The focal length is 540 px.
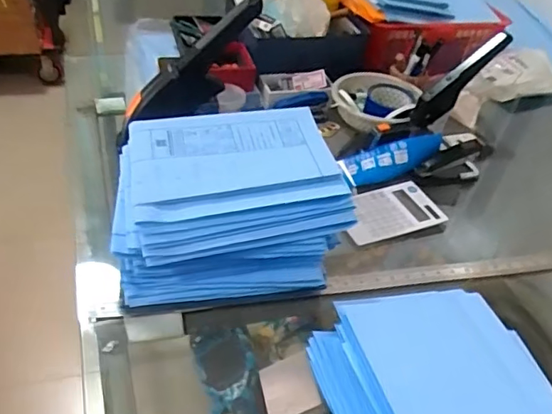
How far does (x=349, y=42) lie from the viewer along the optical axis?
1.218 metres

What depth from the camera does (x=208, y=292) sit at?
0.774 metres

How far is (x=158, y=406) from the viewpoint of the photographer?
153.0 cm

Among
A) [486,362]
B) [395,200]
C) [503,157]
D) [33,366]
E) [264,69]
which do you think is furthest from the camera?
[33,366]

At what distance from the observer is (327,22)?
1.153 meters

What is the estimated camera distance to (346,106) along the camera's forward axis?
111.3cm

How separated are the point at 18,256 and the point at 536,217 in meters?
1.780

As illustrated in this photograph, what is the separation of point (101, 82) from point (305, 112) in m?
0.682

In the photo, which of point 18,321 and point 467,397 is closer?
point 467,397

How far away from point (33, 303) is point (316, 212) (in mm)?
1650

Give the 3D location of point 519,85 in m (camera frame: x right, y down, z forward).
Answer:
(0.523, -0.262, 1.213)

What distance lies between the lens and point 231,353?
1.607 metres

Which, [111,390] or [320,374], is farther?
[320,374]

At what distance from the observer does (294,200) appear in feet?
2.396

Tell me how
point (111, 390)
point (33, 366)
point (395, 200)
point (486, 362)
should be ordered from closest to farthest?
point (111, 390) → point (486, 362) → point (395, 200) → point (33, 366)

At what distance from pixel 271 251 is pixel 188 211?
0.131m

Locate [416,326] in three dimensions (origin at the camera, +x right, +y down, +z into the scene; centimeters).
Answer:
(18.4, 15.8, 72.7)

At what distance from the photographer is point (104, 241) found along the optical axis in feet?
2.775

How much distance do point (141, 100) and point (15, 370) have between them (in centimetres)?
150.0

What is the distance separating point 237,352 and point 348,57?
901mm

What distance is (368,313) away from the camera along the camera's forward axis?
74.1cm

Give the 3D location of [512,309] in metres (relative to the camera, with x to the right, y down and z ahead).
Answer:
(0.725, 0.317, 1.728)

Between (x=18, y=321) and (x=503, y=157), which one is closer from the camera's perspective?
(x=503, y=157)
